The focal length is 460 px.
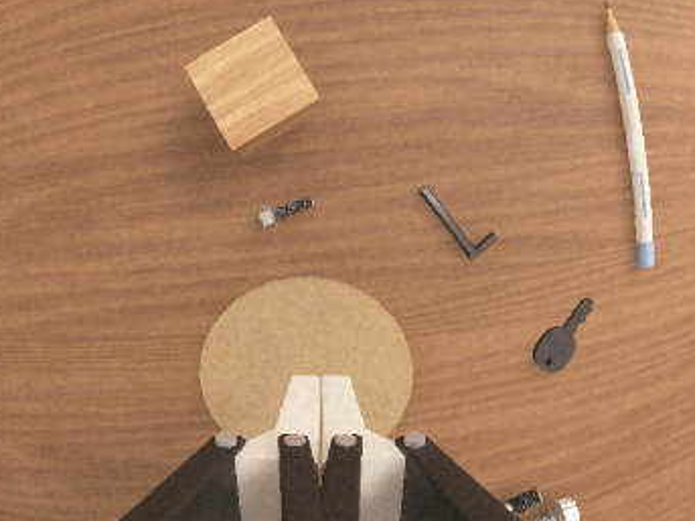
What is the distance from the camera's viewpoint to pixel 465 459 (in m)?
0.22

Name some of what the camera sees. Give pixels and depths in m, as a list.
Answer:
- hex key (454, 228): 0.196 m
- coaster (302, 343): 0.200 m
- cube (254, 88): 0.148 m
- pen (633, 140): 0.193 m
- bolt (282, 211): 0.186 m

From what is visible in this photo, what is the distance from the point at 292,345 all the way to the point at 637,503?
0.27 meters

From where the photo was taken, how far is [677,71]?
0.20 meters

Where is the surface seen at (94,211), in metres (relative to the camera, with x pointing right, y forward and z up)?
(-0.116, 0.185, 0.020)

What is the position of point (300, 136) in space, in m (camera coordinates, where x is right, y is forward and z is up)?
(-0.020, 0.187, 0.052)

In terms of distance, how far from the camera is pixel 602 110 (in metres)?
0.20

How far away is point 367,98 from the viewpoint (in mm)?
187

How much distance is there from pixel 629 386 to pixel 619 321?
4.5 cm

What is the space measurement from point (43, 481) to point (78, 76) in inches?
9.07

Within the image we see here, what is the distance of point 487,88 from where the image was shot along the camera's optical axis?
0.19m

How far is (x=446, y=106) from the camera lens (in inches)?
7.48

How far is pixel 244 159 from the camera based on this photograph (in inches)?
7.37

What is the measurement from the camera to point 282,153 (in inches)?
7.40
